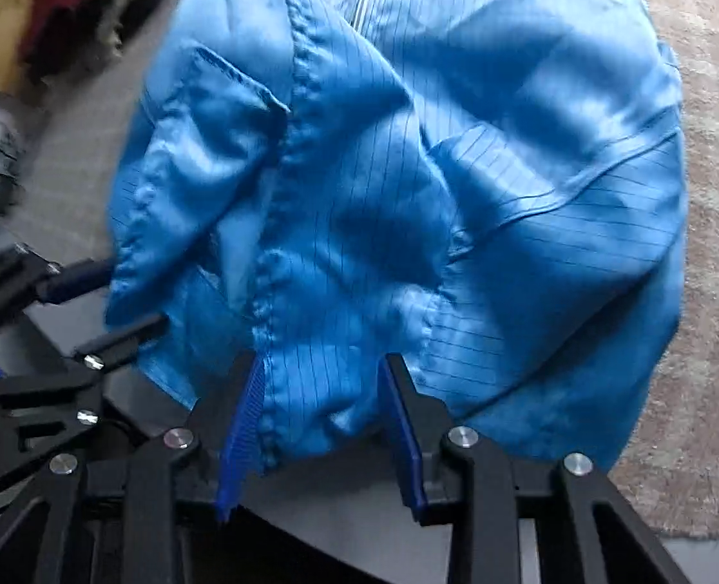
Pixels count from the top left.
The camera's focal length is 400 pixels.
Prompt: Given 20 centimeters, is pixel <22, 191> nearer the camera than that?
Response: no

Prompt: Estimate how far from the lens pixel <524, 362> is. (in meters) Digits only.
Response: 0.118

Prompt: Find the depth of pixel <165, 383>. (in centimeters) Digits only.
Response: 17.4

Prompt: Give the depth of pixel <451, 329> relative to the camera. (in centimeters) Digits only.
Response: 12.7

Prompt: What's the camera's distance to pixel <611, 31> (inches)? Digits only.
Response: 3.9

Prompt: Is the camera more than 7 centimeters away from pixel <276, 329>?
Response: yes

